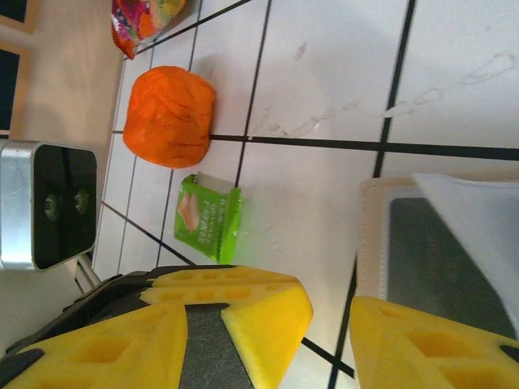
Operator: find the forward offset of the small green packet located at (208, 212) from the fingertips along the tool axis
In inches, please. Roughly is fine. Write numbers in words.
Robot: five inches
Operator: can u tell if the small green packet located at (208, 212) is left or right of gripper
Robot: left
